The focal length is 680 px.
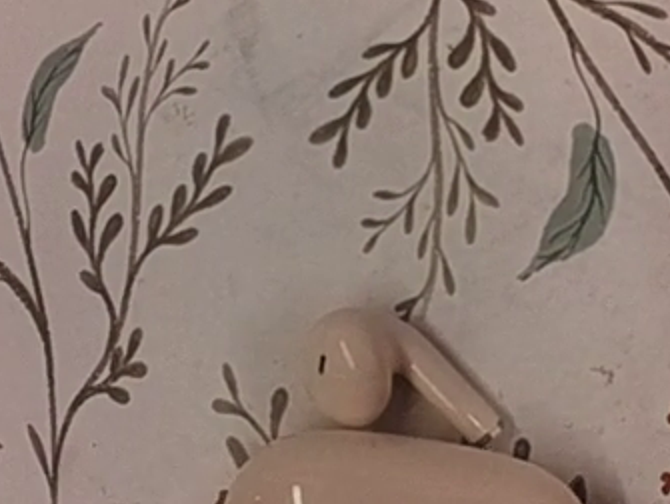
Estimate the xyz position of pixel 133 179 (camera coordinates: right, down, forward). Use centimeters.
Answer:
(-3.7, -1.3, 12.2)

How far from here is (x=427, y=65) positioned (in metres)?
0.112

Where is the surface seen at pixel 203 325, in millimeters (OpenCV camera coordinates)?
(-23, 12, 115)

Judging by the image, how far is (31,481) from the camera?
0.393 ft

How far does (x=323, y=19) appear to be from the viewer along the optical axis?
0.118 meters

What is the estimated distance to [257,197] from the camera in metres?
0.116

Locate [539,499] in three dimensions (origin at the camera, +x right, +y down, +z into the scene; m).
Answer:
(0.026, 0.033, 0.083)

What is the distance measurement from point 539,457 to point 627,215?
0.041 m

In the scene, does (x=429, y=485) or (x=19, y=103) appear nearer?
(x=429, y=485)

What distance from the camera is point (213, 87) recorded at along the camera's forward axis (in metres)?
0.121

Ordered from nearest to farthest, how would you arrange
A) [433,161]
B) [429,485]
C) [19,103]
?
[429,485]
[433,161]
[19,103]

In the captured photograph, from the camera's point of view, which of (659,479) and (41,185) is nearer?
(659,479)

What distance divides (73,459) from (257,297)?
48 millimetres

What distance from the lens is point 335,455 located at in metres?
0.089

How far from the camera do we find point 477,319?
105 mm

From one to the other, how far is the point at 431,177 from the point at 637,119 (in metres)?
0.036

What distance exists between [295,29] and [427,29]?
24mm

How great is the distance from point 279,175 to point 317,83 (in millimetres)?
17

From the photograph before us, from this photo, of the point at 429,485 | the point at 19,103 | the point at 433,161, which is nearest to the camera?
the point at 429,485

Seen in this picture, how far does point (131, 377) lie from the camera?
4.62 inches

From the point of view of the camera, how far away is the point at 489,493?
0.274ft

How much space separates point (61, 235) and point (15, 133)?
2.6cm
